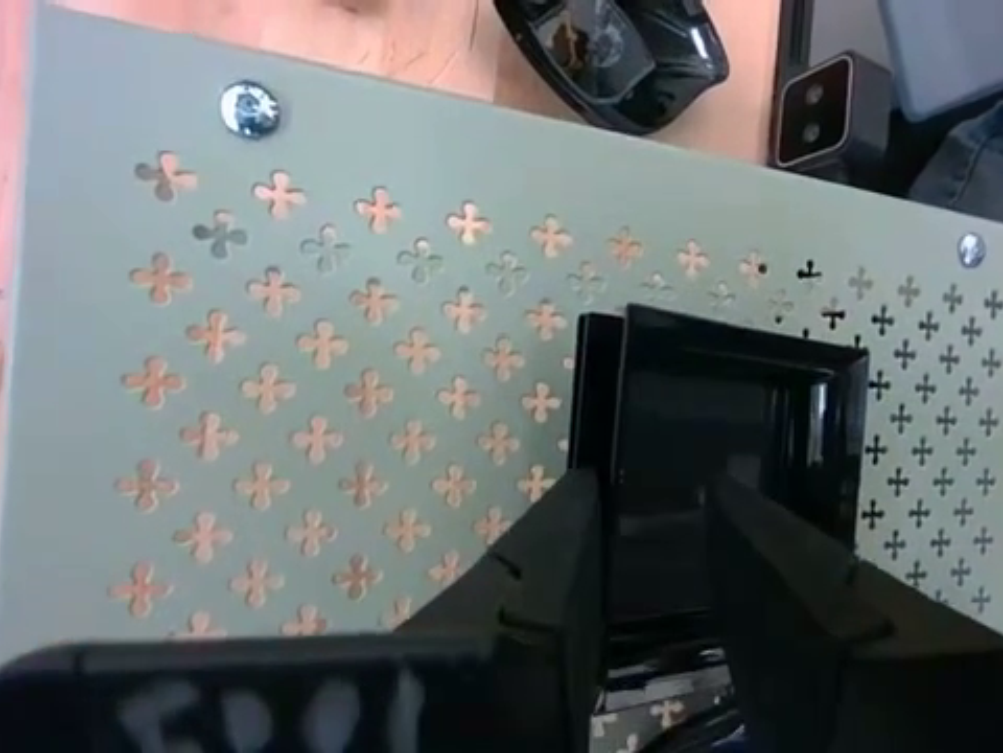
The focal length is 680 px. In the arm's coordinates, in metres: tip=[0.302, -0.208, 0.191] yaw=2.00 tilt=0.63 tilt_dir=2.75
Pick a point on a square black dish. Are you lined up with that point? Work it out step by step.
Square black dish: pixel (711, 398)
Going straight down, the gripper lands at: (623, 494)
Offset right in the image ≈ 0.019 m
Offset up in the image ≈ 0.018 m
Image right, in the arm's axes = (cos(yaw), sin(yaw)) = (cos(2.00), sin(2.00)) = (-0.416, 0.909)
Image up, in the arm's axes = (-sin(yaw), cos(yaw)) = (-0.909, -0.416)
Move = offset right × image right + offset up × image up = 0.019 × (-0.416, 0.909) + 0.018 × (-0.909, -0.416) = (-0.024, 0.010) m
New position = tip + move = (0.302, -0.208) + (-0.024, 0.010) = (0.278, -0.198) m
Distance to move = √((-0.024)² + 0.010²) = 0.026 m
Lined up (within 0.02 m)? 0.026 ≥ 0.02, so no
